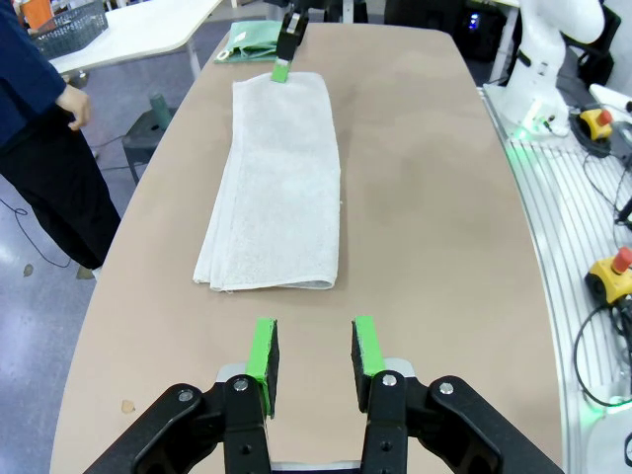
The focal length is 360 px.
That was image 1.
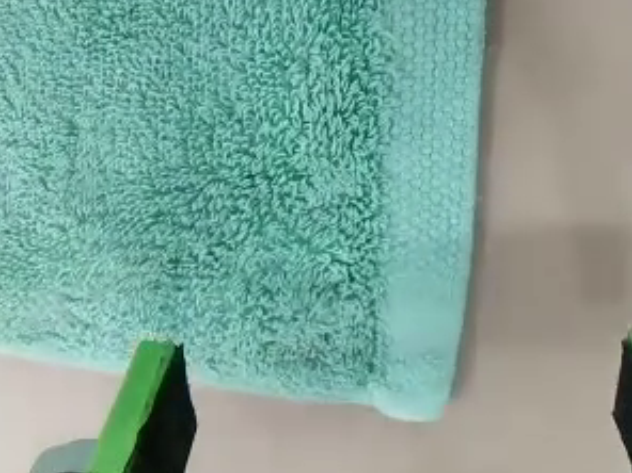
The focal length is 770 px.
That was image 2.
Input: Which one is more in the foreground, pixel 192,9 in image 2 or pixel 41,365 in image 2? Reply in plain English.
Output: Pixel 192,9 in image 2 sits closer.
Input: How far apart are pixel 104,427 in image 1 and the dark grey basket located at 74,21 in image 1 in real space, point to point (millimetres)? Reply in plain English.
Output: Just about 1335 millimetres.
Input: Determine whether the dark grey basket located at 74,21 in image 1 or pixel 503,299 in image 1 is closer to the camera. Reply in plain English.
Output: Pixel 503,299 in image 1 is nearer.
